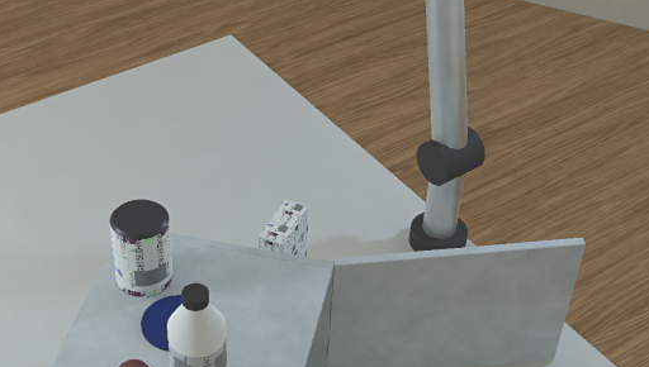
For the spot at (460, 232) versus the can at (141, 247), closer to the camera is the can at (141, 247).
The bottle at (198, 352) is at a depth of 3.9 ft.
The spot at (487, 339) is at a depth of 5.3 ft.
Measured point to point, the spot at (155, 294) and the bottle at (198, 352) are 0.7 ft apart.
The distance from the can at (141, 247) to the spot at (460, 232) is 2.2 ft.
The distance between the lens and the spot at (404, 366) is 5.3 ft.
The z-distance from the camera to the spot at (443, 330) is 5.2 ft.
Measured point to point, the spot at (404, 366) and the spot at (487, 339) are 0.4 ft apart.
